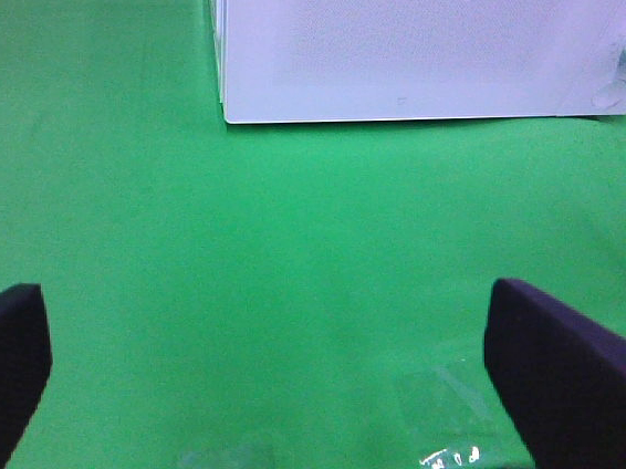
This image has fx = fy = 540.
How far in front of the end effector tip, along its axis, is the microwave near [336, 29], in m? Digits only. 0.385
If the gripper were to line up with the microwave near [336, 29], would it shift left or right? right
